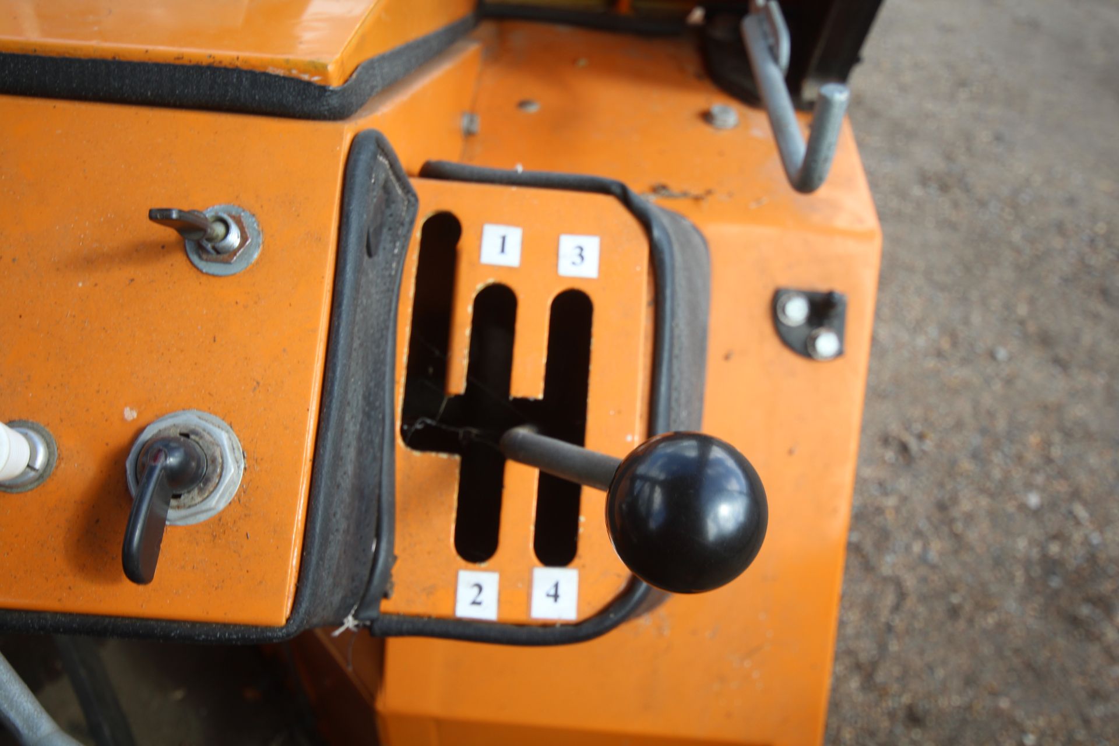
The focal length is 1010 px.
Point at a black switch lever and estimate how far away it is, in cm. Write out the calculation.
Pixel: (666, 502)
Opposite edges: (505, 433), (760, 545)
Apparent span = √((760 - 505)² + (545 - 433)²) = 279 px
Actual span ≈ 8.1 cm
Depth = focal length · actual span / apparent span = 1010 · 8.1 / 279 = 29.3 cm
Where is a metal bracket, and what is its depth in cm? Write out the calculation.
Pixel: (810, 322)
Opposite edges: (774, 293), (843, 348)
Apparent span = √((843 - 774)² + (348 - 293)²) = 88 px
Actual span ≈ 4.0 cm
Depth = focal length · actual span / apparent span = 1010 · 4.0 / 88 = 45.9 cm
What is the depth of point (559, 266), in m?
0.404
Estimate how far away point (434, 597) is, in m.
0.396
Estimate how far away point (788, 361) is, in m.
0.465
